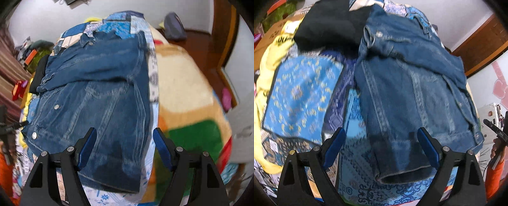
Question: dist the blue patterned bedspread @ (301,95) to the black garment @ (328,27)?
(1) 66.2 centimeters (2) 16.7 centimeters (3) 8.4 centimeters (4) 33.3 centimeters
Answer: 2

Question: the black garment @ (328,27) further than 30 centimeters from cam
(1) No (2) Yes
Answer: 1

Question: What's the depth of the spot at pixel (404,78) in this frame?
(1) 16.9 centimeters (2) 7.8 centimeters
Answer: 1

